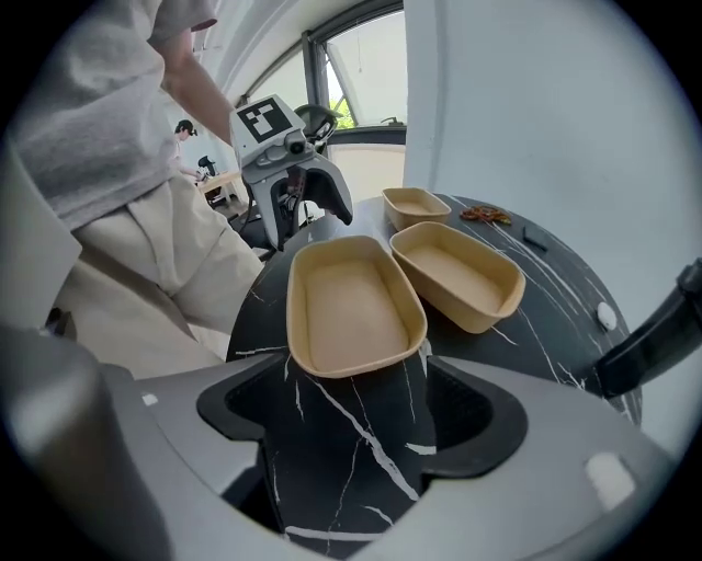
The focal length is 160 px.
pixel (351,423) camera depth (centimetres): 11.3
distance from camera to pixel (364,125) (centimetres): 109.7
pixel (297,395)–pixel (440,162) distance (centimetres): 73.5
